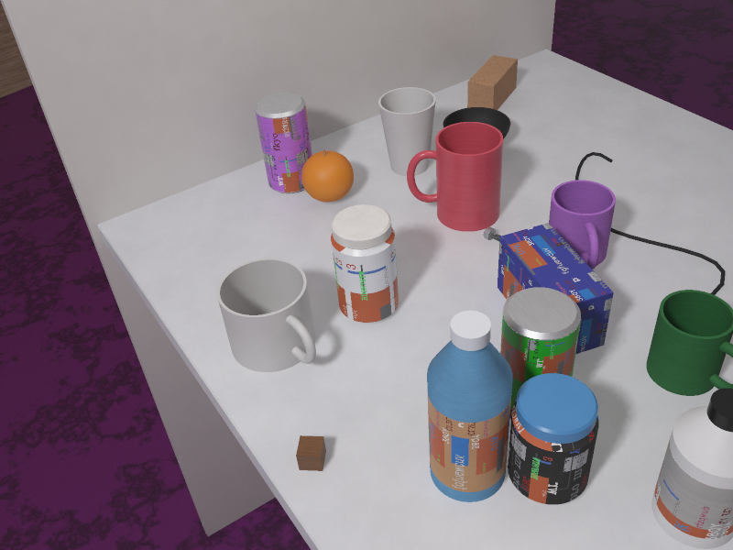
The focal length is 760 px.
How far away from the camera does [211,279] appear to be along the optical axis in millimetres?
912

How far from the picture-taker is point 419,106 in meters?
1.042

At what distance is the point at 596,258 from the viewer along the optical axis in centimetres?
82.0

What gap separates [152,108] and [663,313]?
662mm

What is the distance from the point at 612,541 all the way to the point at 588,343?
0.703ft

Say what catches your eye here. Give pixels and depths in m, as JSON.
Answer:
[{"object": "cup", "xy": [408, 126], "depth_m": 0.991}, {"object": "mug", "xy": [271, 331], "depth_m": 0.752}, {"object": "bottle", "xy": [468, 412], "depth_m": 0.577}, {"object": "box", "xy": [493, 82], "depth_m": 1.137}]

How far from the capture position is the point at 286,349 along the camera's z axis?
0.774 meters

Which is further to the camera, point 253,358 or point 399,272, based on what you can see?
point 399,272

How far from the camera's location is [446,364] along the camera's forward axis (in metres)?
0.578

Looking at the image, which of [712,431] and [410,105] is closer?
[712,431]

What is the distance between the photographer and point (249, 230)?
0.981 m

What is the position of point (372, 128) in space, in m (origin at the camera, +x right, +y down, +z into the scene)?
(0.009, -0.223, 1.160)

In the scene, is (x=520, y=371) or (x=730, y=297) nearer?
(x=520, y=371)

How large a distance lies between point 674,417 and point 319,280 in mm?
410

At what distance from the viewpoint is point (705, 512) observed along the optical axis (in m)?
0.576

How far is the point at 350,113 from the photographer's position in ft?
3.806

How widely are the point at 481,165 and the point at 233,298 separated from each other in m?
0.325

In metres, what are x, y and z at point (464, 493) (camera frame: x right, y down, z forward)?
(0.083, 0.186, 0.647)
